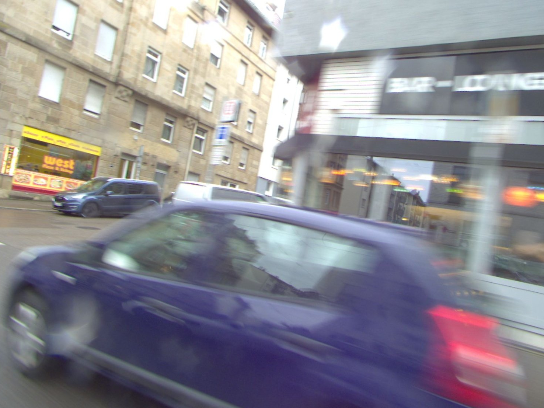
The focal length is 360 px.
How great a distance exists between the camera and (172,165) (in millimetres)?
25196

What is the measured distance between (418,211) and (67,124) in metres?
18.6

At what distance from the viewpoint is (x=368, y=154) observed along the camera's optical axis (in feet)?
20.8

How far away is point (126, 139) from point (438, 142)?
2015cm

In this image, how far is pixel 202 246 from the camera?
374cm

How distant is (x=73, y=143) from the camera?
19613mm

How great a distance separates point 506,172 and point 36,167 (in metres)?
21.5

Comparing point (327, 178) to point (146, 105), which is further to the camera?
point (146, 105)

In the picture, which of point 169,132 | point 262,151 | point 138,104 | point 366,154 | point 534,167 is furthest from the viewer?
point 262,151

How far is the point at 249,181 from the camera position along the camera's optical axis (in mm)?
32549

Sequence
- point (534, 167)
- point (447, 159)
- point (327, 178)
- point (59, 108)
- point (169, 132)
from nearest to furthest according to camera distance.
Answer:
point (534, 167)
point (447, 159)
point (327, 178)
point (59, 108)
point (169, 132)

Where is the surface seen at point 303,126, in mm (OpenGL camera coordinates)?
(716, 1670, -8197)

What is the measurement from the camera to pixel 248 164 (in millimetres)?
32238

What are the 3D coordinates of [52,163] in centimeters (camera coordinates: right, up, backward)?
(-1115, 200, -1900)

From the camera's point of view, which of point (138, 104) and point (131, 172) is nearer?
point (138, 104)

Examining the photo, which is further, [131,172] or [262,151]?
[262,151]

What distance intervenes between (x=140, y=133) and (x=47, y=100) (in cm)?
551

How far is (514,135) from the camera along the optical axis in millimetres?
5424

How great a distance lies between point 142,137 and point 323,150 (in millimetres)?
18710

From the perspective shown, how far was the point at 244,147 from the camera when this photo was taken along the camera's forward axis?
103ft

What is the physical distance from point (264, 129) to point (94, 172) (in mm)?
16325

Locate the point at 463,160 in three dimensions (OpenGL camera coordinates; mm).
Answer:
(2962, 653, -5514)

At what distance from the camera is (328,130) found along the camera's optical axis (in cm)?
716
